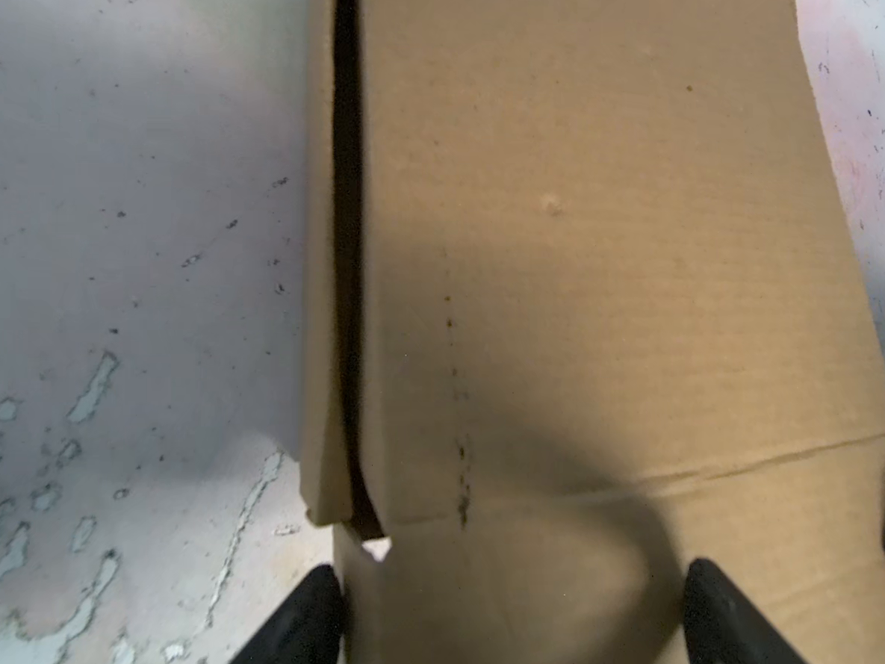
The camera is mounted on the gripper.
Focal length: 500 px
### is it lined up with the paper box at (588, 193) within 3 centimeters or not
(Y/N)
N

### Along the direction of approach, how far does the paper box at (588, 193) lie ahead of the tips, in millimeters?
About 49 millimeters

